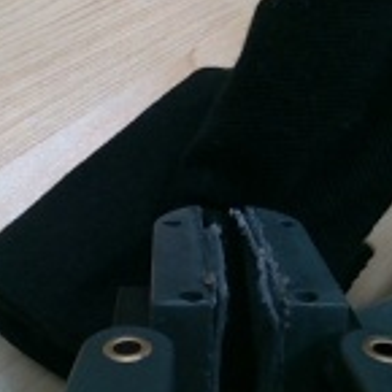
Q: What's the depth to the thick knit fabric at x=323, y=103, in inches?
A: 3.7 inches
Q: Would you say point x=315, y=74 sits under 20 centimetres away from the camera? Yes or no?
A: yes
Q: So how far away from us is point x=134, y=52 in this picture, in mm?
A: 208 millimetres
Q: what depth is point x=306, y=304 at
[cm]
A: 7.4 centimetres
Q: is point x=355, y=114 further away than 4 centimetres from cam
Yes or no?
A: yes
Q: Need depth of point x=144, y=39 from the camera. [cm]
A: 21.5 centimetres
